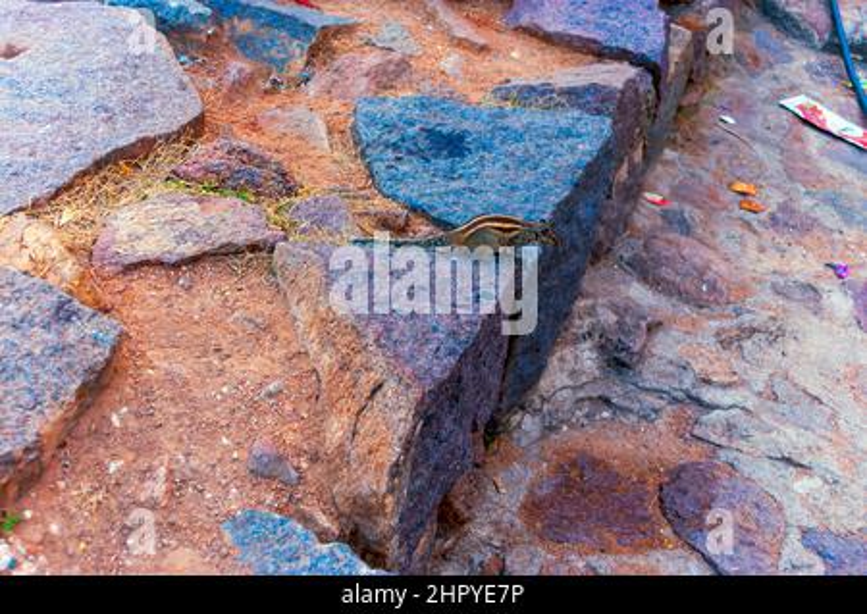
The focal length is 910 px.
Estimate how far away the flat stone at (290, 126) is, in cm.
325.4
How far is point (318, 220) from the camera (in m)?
2.741
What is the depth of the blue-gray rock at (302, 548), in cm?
192.0
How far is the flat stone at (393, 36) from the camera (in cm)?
382.8
